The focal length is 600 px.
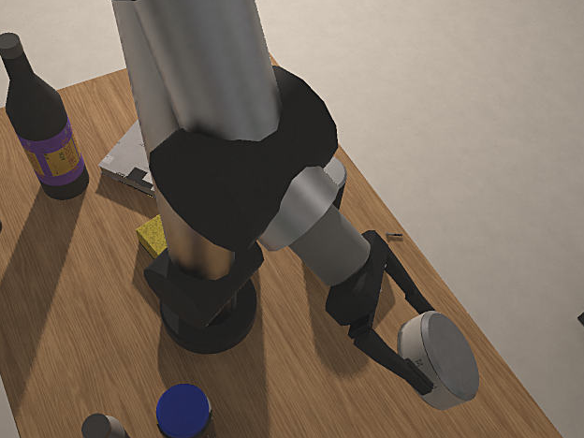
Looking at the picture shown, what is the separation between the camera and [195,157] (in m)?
0.42

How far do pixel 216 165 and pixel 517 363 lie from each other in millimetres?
1609

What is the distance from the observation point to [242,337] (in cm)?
86.0

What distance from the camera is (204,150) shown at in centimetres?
42.6

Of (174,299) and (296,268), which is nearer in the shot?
(174,299)

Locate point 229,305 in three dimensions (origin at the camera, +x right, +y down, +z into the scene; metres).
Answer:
(-0.085, 0.118, 0.821)

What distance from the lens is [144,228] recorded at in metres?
0.92

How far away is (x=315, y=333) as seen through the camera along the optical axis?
2.901 ft

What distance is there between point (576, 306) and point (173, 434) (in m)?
1.61

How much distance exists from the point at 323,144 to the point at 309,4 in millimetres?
2306

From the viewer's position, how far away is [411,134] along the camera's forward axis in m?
2.24

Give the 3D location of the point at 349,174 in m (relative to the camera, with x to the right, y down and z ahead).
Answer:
(0.101, -0.078, 1.046)

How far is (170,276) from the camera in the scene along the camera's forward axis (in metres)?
0.71

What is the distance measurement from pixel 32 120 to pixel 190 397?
1.439 ft

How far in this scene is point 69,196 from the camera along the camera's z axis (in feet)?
3.20

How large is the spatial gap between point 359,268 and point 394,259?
0.287 feet

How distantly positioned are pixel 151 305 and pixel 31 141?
0.959ft

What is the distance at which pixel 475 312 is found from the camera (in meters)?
1.86

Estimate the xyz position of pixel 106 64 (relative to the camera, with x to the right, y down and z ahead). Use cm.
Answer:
(-72.8, -60.7, 233.0)
